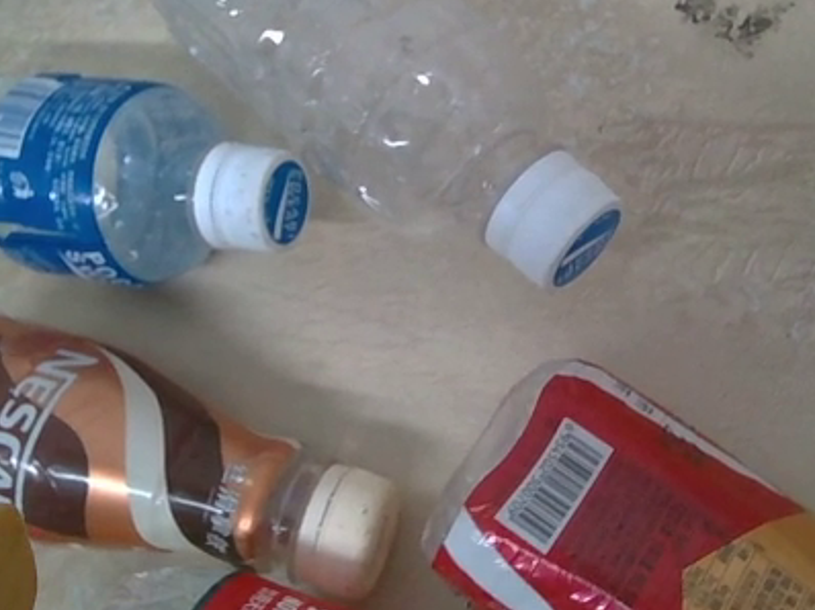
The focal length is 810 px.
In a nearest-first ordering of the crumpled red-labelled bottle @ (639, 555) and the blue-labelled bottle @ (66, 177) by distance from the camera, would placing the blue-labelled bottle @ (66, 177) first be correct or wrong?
Wrong
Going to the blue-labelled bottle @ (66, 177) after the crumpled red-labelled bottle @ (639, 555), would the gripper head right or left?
Left
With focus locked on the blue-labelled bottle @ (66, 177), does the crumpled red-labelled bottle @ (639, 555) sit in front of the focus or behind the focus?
In front of the focus
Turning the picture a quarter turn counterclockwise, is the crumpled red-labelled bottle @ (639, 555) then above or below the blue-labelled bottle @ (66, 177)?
Above
